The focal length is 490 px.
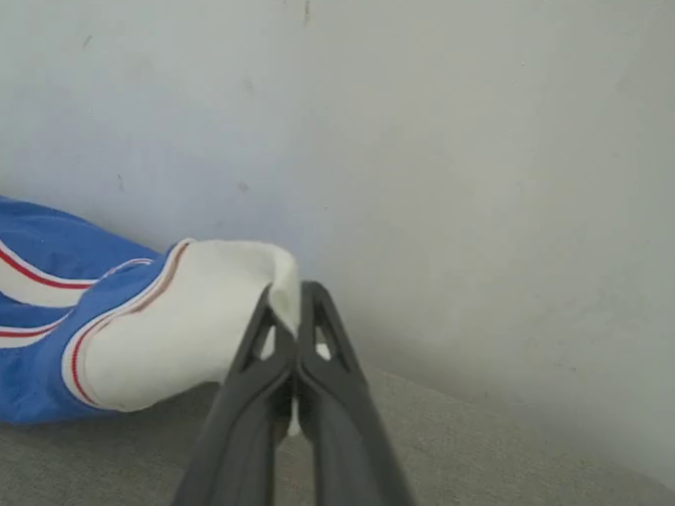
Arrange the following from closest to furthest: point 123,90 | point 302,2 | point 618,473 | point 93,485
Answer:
1. point 93,485
2. point 302,2
3. point 618,473
4. point 123,90

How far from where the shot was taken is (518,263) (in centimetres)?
38.7

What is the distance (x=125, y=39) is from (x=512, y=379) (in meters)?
0.437

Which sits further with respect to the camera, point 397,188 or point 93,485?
point 397,188

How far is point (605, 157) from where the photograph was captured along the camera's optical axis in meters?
0.323

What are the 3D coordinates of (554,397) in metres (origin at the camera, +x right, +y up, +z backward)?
(0.190, -0.128, -0.455)

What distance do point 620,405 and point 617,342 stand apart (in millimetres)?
73

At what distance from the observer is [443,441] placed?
0.322 m

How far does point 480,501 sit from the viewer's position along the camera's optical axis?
0.968 ft

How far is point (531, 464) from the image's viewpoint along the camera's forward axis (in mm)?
329

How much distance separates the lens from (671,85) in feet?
0.952

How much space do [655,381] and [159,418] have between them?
1.254ft

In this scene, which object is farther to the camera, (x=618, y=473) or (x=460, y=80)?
(x=618, y=473)

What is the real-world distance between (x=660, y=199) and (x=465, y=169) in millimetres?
123

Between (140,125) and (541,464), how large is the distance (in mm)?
398

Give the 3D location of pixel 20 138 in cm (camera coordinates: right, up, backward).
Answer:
(-31.6, 11.4, -45.9)

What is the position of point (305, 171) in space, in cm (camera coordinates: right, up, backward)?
(-2.7, 6.5, -39.1)

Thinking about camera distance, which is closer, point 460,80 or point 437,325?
point 460,80

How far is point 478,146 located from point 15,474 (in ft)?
1.082

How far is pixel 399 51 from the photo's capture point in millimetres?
319

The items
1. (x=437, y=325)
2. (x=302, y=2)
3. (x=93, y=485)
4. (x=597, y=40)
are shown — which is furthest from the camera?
(x=437, y=325)

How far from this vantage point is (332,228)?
1.366 ft

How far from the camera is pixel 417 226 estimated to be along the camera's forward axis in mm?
392
